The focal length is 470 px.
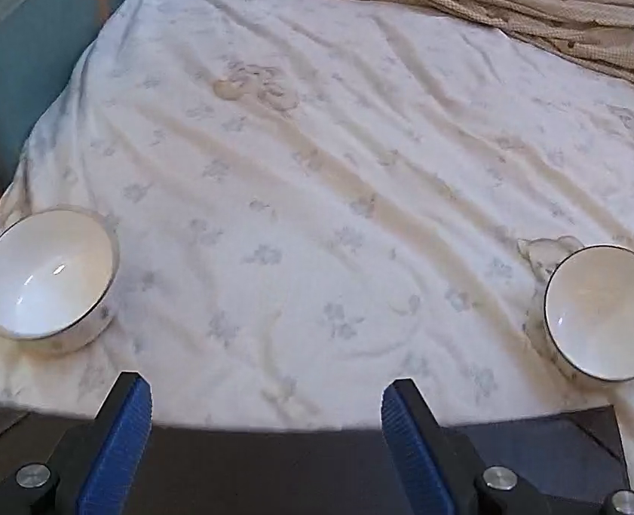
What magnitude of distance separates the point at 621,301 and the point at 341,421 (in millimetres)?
258

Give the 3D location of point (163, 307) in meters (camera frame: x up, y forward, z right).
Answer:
(-0.038, 0.337, -0.115)

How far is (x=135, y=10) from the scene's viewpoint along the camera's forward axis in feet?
2.276

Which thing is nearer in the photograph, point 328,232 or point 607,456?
point 607,456

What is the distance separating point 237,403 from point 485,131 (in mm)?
396

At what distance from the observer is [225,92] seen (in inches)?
20.12

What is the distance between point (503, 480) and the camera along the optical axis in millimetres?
75

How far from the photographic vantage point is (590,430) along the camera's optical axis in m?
0.292

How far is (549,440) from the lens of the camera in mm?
288

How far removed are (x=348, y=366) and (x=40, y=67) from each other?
0.477 m

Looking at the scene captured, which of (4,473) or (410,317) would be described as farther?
(410,317)

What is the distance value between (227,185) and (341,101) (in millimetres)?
189

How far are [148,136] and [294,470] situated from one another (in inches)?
13.91

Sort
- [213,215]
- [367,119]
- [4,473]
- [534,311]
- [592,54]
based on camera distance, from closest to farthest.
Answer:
[4,473] < [534,311] < [213,215] < [367,119] < [592,54]

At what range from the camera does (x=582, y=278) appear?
341 mm

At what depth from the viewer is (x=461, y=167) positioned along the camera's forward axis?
1.504ft

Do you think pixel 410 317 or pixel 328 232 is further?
pixel 328 232

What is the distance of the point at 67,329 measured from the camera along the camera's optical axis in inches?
10.54

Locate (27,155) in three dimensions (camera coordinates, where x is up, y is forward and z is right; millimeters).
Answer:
(109, 409, -299)

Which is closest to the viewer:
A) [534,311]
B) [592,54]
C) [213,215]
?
[534,311]

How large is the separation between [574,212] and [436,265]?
17.6 cm

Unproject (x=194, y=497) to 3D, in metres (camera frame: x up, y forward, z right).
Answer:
(-0.148, 0.251, -0.072)

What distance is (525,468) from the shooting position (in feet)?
0.904
